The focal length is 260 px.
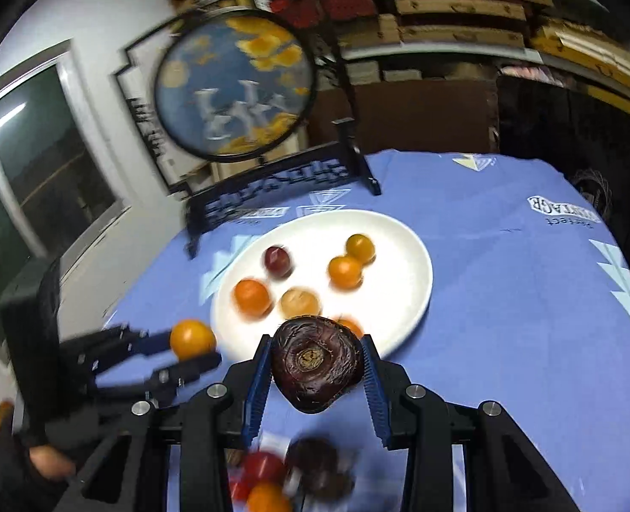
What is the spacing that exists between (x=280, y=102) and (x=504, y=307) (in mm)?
464

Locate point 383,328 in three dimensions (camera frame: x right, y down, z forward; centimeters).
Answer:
(6.8, 7.1, 24.8)

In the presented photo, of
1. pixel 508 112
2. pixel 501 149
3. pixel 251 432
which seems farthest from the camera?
pixel 501 149

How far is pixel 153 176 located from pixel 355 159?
4.036 ft

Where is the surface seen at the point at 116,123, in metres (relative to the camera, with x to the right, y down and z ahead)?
(-1.014, -0.706, 0.929)

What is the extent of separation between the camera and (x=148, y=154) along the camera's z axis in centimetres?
41.2

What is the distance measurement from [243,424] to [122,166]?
1467 millimetres

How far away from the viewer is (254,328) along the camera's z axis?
0.962ft

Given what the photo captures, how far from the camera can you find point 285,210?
51.1cm

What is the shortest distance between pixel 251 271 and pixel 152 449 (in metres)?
0.318

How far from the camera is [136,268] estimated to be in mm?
1176

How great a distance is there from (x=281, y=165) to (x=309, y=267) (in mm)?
242

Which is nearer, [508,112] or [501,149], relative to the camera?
[508,112]

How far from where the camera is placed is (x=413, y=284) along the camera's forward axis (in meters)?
0.265

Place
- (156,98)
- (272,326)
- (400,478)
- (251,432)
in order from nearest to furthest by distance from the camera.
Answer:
(251,432)
(400,478)
(272,326)
(156,98)

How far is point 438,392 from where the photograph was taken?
0.189m

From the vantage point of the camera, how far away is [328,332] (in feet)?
0.358

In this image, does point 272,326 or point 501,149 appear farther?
point 501,149

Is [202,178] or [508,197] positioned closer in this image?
[508,197]

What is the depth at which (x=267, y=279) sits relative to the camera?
35.4cm

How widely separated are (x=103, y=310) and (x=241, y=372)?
4.628 feet

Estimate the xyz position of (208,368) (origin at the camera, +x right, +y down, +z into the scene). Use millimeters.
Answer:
(-78, 81, 167)

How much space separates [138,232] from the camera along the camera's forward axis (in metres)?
1.180
